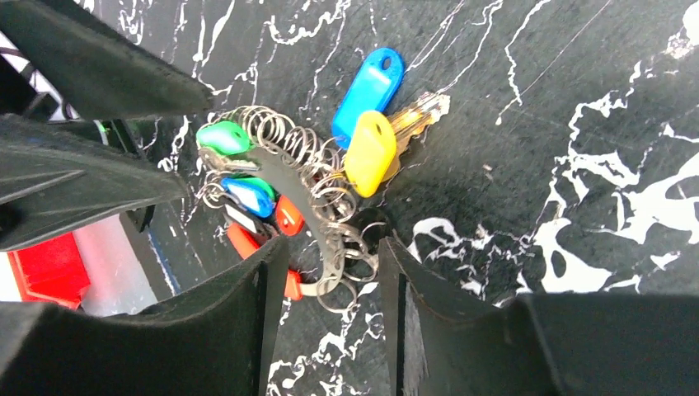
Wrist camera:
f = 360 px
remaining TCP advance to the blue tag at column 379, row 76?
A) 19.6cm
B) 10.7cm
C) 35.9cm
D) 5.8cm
D)
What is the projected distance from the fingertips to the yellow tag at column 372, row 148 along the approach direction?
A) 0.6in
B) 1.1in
B)
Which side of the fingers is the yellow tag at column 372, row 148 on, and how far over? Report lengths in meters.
Right: 0.017m
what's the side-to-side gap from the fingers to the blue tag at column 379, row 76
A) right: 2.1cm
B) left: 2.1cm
A)
